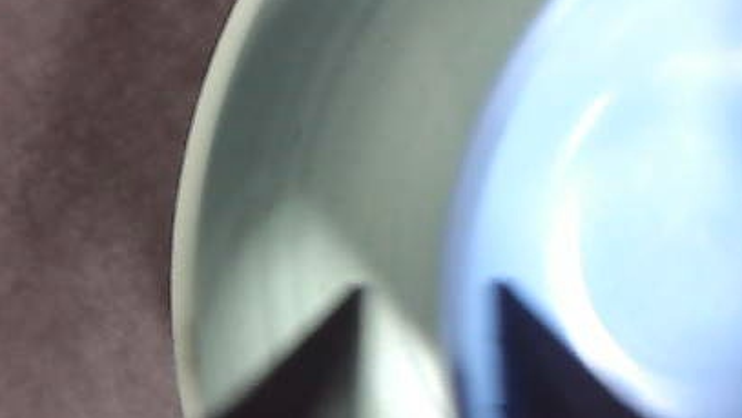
Along the gripper's pointing direction, would the blue bowl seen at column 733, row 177 lie beyond a 100 millimetres advance? True or false?

False

Along the gripper's pointing direction, would the plate seen at column 380, row 13 lie beyond a 20 millimetres advance? True or false?

True

hmm, the blue bowl... left of my hand or right? Reply in plain English.

Looks like right.

Sideways move to line up with the plate seen at column 380, row 13, please. Give it in mm. Reply in plain English.

Approximately 11 millimetres left.

As viewed from the wrist camera, by how much is the plate seen at column 380, row 13 above or below the gripper's line? Give it in mm. Reply in plain English.

Nudge it 32 millimetres up.

